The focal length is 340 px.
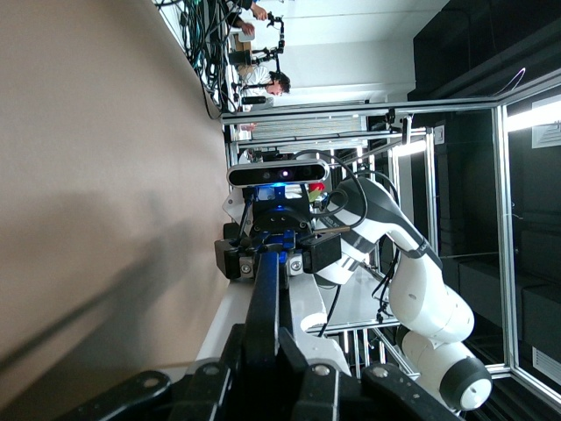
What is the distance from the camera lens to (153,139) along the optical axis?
1.680 feet

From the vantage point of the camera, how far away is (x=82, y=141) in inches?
12.13

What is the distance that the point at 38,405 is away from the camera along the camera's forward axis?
0.22 m

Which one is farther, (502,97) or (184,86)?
(502,97)

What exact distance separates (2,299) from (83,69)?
225mm

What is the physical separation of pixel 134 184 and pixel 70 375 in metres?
0.23

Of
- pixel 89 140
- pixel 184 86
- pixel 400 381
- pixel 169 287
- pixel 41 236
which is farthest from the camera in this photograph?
pixel 184 86

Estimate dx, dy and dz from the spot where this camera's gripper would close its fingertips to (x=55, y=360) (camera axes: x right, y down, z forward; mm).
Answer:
(-155, 44, 81)

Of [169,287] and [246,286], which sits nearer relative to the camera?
[246,286]

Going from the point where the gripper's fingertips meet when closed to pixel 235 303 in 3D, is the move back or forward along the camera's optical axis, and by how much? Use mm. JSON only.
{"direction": "forward", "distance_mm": 89}

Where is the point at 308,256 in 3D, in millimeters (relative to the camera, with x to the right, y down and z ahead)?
(23, 37, 300)

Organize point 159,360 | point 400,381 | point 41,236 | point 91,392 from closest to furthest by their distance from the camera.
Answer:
point 400,381
point 41,236
point 91,392
point 159,360

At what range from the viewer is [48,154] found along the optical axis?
257 millimetres

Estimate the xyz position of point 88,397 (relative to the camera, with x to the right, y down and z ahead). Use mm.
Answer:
(-163, 154, 283)

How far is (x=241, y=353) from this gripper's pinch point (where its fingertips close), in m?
0.03

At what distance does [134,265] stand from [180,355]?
22.3 centimetres

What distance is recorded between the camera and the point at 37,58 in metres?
0.26

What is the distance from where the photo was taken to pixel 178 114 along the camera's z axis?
67.7 centimetres

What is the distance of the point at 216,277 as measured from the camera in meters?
0.95

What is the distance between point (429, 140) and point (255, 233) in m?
2.02

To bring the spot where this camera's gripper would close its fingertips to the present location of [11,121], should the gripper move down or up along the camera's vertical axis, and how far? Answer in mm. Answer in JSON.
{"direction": "up", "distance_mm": 124}

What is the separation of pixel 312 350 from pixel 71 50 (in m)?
0.33

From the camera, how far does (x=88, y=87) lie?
326 millimetres

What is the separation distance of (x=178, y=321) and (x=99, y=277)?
26.3cm

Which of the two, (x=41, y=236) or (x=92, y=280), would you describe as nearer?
(x=41, y=236)

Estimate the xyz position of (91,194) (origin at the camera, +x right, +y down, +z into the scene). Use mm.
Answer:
(-180, -19, 316)

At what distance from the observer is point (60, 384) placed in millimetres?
247
